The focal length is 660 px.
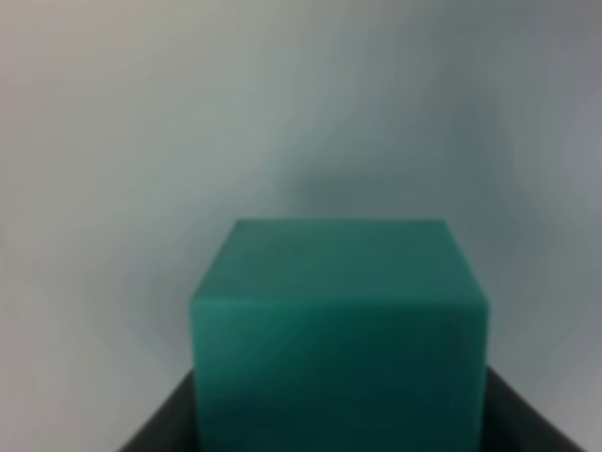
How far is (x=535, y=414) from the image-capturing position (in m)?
0.110

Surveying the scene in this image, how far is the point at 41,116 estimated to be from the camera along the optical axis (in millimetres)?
154

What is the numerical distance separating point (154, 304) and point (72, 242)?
0.089ft

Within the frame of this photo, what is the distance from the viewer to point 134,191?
0.539ft

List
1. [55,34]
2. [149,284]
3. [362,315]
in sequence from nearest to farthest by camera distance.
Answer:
[362,315] → [55,34] → [149,284]

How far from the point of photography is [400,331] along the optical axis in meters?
0.095

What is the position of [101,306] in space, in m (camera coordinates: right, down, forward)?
(-0.053, 0.021, 0.176)

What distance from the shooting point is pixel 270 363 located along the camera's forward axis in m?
0.095

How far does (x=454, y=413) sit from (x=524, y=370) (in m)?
0.121

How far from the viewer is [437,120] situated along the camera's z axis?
0.551 ft

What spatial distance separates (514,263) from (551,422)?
90 millimetres

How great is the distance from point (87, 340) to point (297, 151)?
3.04 inches

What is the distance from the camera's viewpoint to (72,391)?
18.7cm

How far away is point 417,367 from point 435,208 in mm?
89

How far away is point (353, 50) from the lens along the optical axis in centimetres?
15.8

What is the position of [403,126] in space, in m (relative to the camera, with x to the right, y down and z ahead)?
(0.026, -0.025, 0.167)

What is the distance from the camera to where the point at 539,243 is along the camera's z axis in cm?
18.8

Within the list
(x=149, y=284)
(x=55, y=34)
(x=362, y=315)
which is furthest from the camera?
(x=149, y=284)

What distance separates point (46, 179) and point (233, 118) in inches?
1.85

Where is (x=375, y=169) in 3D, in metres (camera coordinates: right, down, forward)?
(0.019, -0.015, 0.171)

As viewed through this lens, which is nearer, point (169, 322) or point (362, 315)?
point (362, 315)

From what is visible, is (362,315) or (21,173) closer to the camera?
(362,315)
